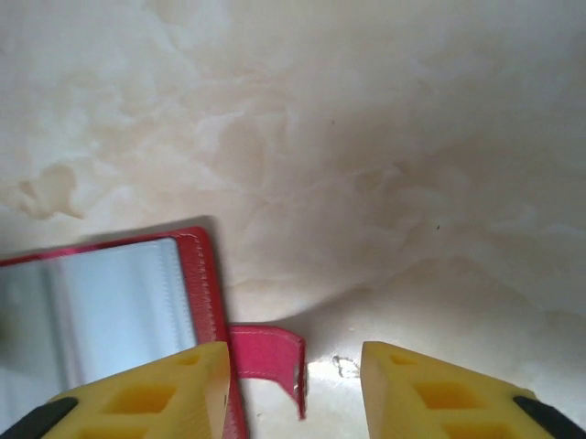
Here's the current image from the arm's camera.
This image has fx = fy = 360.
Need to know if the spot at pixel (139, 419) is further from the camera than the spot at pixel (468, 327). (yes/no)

no

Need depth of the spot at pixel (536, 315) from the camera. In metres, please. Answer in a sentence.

Measured from the camera, the spot at pixel (536, 315) is 0.107 m away.

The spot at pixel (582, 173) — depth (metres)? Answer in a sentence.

In this image, the depth of the spot at pixel (582, 173) is roughly 0.100 m.

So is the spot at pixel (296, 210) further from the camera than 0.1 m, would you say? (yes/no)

yes

